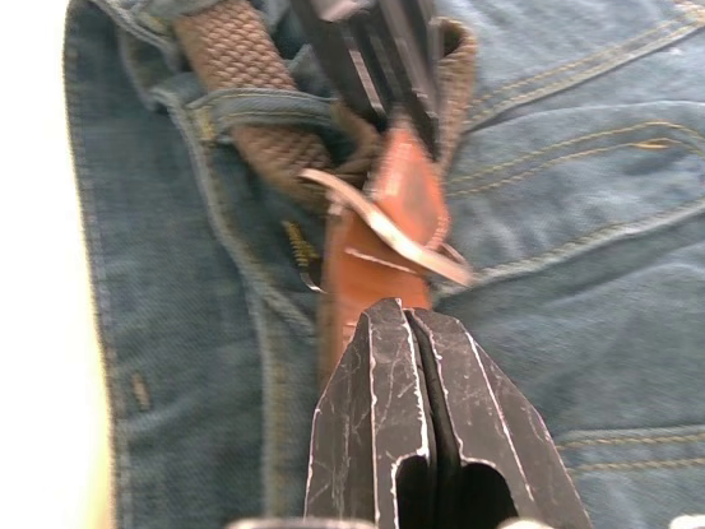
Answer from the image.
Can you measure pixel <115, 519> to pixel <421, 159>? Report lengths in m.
0.118 m.
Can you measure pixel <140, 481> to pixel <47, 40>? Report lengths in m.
0.170 m.
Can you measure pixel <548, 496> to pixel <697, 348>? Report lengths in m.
0.119 m.
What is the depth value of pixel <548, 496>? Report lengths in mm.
55 mm.
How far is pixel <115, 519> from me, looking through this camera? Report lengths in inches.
4.6 in.
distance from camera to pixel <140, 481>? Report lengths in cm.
12.2 cm.
